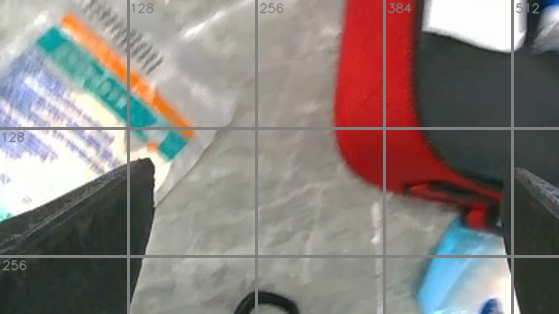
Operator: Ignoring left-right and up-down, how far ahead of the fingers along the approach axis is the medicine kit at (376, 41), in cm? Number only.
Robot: 12.5
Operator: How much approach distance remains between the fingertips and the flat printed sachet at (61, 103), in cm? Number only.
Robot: 8.7
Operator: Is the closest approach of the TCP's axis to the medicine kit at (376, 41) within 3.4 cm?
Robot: No
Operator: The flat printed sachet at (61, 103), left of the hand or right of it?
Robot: left
